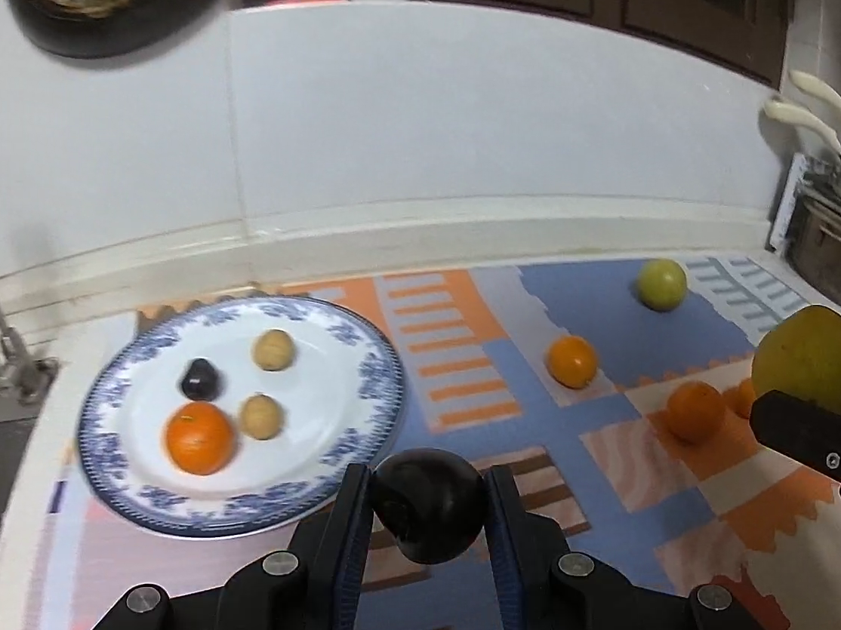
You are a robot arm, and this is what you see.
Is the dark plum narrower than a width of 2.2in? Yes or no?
yes
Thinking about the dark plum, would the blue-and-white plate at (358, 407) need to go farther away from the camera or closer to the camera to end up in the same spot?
closer
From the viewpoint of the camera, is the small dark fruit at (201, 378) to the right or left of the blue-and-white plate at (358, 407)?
left
